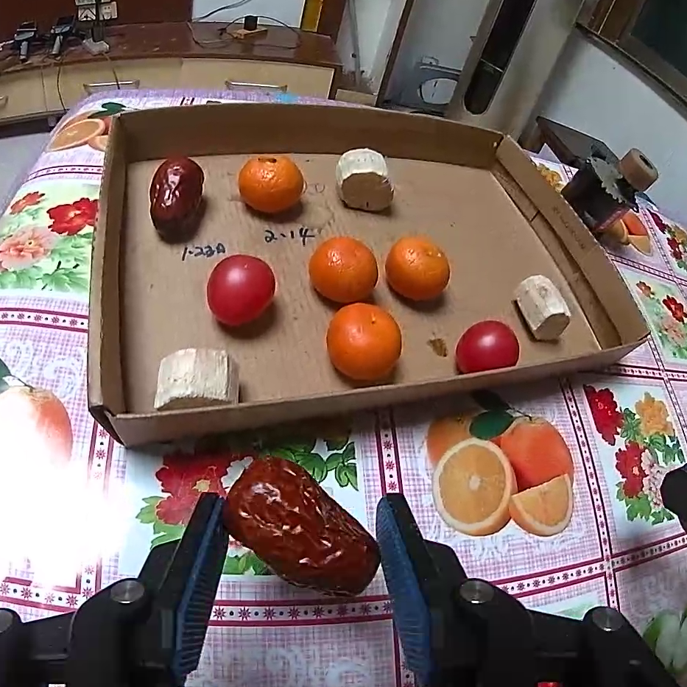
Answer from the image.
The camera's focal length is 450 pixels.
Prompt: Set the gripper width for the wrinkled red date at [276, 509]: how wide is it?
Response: Around 23 mm.

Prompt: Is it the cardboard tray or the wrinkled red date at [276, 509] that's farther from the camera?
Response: The cardboard tray.

